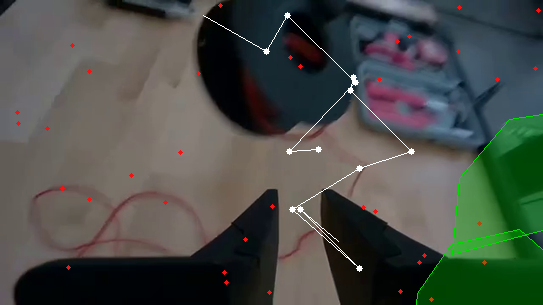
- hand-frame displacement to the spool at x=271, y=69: Left: 1.1 centimetres, up: 5.0 centimetres, forward: 0.5 centimetres
